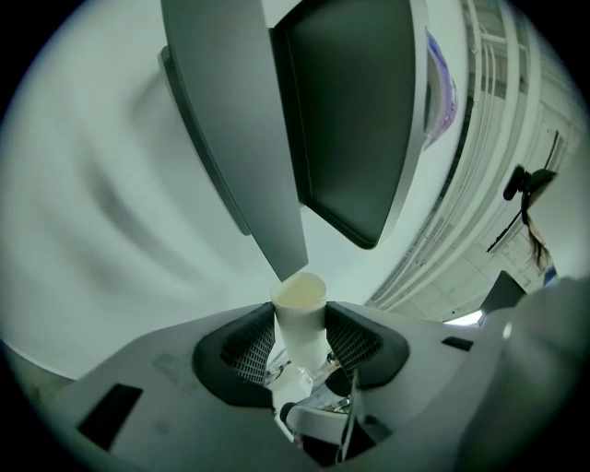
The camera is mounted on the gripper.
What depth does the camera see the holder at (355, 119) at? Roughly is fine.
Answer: Approximately 5 cm.
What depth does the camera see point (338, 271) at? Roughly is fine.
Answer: Approximately 36 cm.
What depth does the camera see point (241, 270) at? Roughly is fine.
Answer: Approximately 17 cm.
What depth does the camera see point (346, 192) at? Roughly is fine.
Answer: Approximately 8 cm.
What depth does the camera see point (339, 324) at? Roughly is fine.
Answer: Approximately 9 cm.
